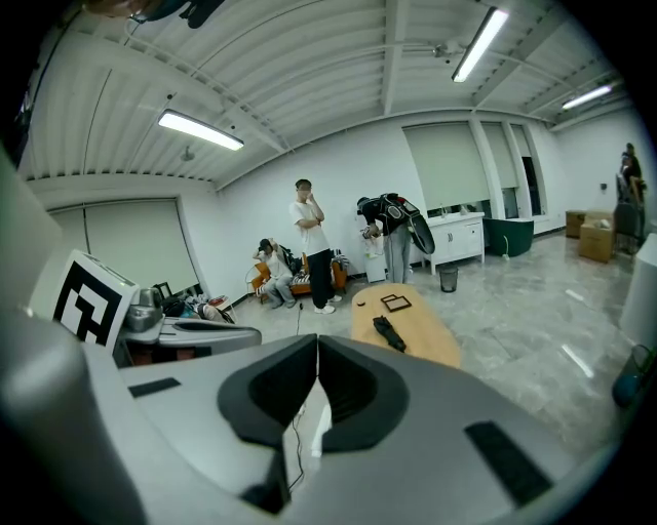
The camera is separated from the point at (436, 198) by 2.26 meters.
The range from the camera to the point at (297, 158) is 2.54 meters.
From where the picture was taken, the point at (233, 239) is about 3.25 meters away.
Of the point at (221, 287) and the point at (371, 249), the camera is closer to the point at (371, 249).
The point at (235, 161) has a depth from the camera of 2.48 meters.
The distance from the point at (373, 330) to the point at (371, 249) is 1.74 meters.
